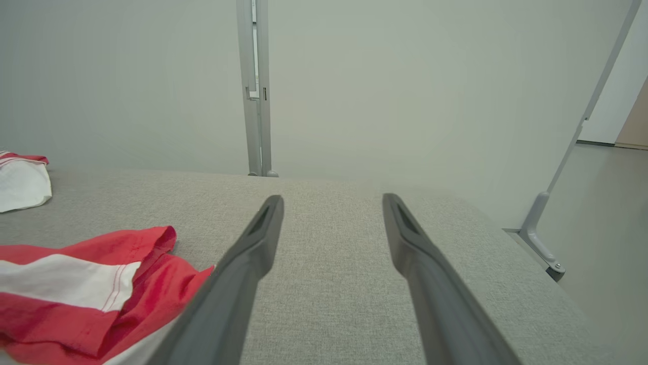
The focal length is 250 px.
Question: Please compare the spot at pixel (382, 80) and the slanted metal leg seen at (533, 216) and say which is nearer to the camera.
Answer: The spot at pixel (382, 80)

Question: Is the camera more than 100 cm away from the spot at pixel (351, 43)? Write 1 for yes and 0 for no.
Answer: 0

Question: how far apart the slanted metal leg seen at (533, 216) and the spot at pixel (594, 27)
Answer: 59.1 cm

Question: From the camera, how far is the spot at pixel (198, 40)?
Answer: 62.7 cm

Question: depth from camera for the spot at pixel (594, 27)
Answer: 62.0 cm

